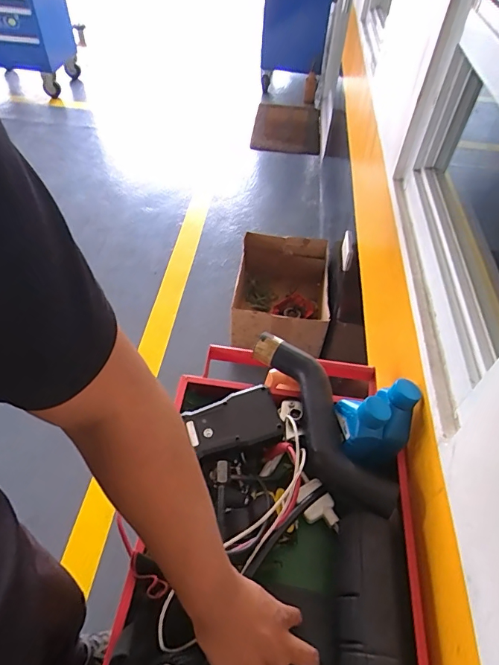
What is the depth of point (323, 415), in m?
0.589
